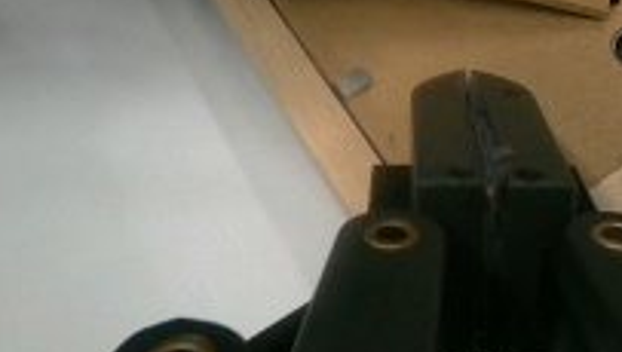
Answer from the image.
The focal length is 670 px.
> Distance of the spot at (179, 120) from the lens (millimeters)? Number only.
163
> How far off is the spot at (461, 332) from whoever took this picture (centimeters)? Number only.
8
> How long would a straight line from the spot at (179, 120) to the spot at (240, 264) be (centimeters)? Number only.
4
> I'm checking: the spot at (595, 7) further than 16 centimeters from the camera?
no
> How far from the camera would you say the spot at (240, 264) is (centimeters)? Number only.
14
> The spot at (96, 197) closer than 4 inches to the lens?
no
